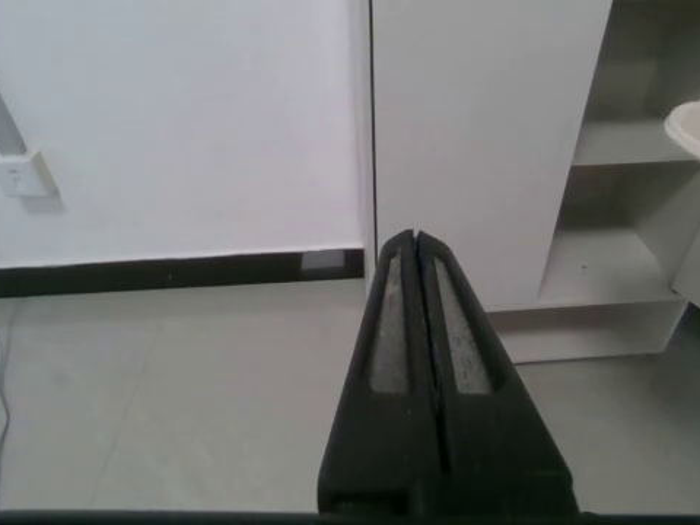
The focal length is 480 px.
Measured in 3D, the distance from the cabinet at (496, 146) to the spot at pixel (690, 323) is 0.523 metres.
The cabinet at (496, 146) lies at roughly 0.467 metres from the camera.
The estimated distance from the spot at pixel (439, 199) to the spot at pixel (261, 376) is 0.370 metres.
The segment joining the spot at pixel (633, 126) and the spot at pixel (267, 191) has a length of 0.528 metres.
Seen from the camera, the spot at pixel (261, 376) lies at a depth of 0.684 metres.
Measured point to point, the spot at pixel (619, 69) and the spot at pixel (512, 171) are 0.316 metres apart.
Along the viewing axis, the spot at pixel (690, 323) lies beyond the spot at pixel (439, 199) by 0.226 metres.
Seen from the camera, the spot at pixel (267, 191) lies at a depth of 0.735 metres.
